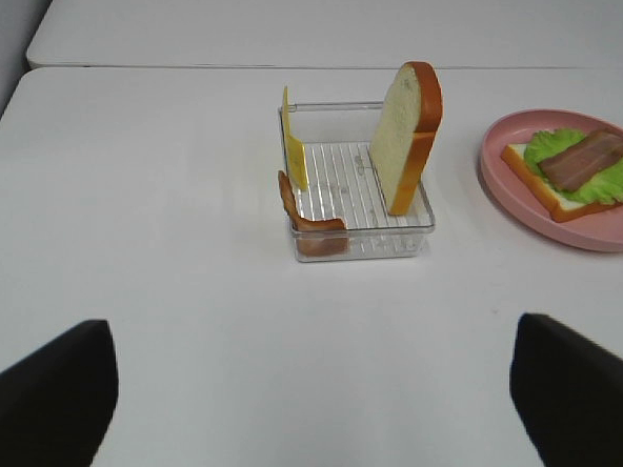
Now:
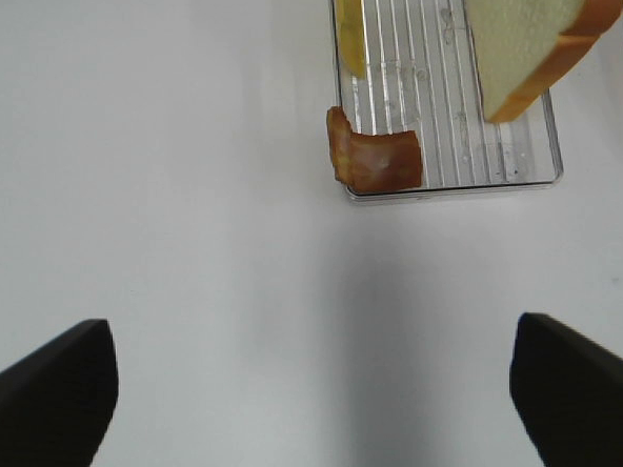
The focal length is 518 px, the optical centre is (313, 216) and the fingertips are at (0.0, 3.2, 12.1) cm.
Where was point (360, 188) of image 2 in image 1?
[304, 252]
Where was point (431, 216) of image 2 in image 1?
[355, 270]
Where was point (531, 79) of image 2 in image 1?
[406, 169]
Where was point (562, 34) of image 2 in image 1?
[414, 132]
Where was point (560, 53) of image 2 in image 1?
[417, 145]
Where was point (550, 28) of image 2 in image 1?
[409, 133]
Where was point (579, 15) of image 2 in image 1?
[420, 117]
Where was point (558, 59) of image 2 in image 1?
[417, 150]
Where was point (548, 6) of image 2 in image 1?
[407, 123]
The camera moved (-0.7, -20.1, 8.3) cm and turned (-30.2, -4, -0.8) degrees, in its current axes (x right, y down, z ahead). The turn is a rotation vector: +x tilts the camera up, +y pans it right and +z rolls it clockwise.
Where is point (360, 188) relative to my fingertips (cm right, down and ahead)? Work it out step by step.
Match in image 1: (304, 252)
Lens distortion: small
Corrected for the turn = (304, 252) rotated by (30.2, 4, 0.8) degrees = (344, -39)
Parallax in y = -39 - 188 = -227 px
Pixels from centre = -39 - 216 = -255 px
Depth = (focal length · move down - pixels from centre · move ahead) / parallax = (518 · (-20.1) - (-255) · 8.3) / (-227) = (-10411.8 - (-2116.5)) / (-227) = -8295.3 / (-227) = 36.5 cm
Right of the camera = (x - centre x) · depth / focal length = (360 - 313) · 36.5 / 518 = 3.3 cm
Down from the camera = (y - centre y) · depth / focal length = (188 - 216) · 36.5 / 518 = -2.0 cm
Offset = (right, down, depth) - fingertips = (3.3, -2.0, 36.5) - (0.0, 3.2, 12.1) = (3.3, -5.2, 24.4) cm
Between the fingers? no
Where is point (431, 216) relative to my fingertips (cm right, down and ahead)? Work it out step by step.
Match in image 1: (355, 270)
Lens distortion: small
Corrected for the turn = (355, 270) rotated by (30.2, 4, 0.8) degrees = (399, -17)
Parallax in y = -17 - 216 = -233 px
Pixels from centre = -17 - 216 = -233 px
Depth = (focal length · move down - pixels from centre · move ahead) / parallax = (518 · (-20.1) - (-233) · 8.3) / (-233) = (-10411.8 - (-1933.9)) / (-233) = -8477.9 / (-233) = 36.4 cm
Right of the camera = (x - centre x) · depth / focal length = (431 - 313) · 36.4 / 518 = 8.3 cm
Down from the camera = (y - centre y) · depth / focal length = (216 - 216) · 36.4 / 518 = 0.0 cm
Offset = (right, down, depth) - fingertips = (8.3, 0.0, 36.4) - (0.0, 3.2, 12.1) = (8.3, -3.2, 24.3) cm
Between the fingers? no
